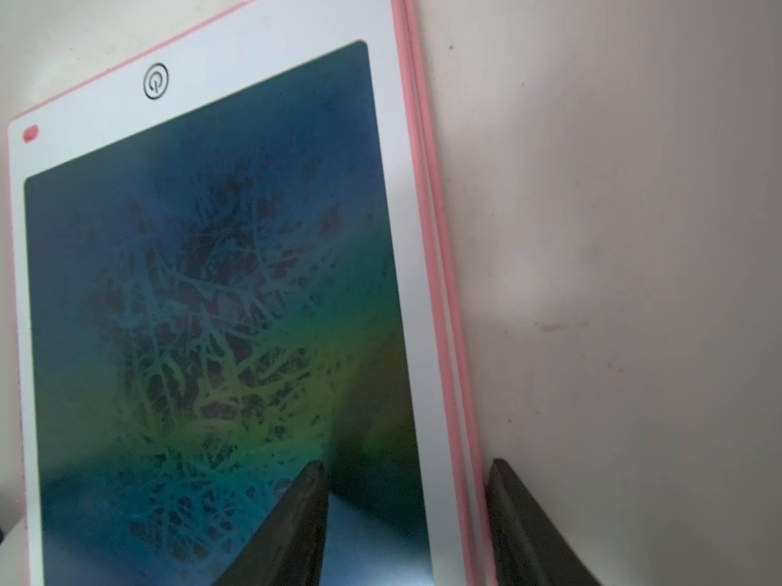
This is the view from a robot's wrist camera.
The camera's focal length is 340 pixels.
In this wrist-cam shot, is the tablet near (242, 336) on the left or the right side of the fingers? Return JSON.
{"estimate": "left"}
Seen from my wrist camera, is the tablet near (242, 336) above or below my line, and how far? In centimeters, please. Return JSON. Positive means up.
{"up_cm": 3.0}
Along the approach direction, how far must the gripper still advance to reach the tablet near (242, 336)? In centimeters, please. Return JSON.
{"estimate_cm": 2.6}
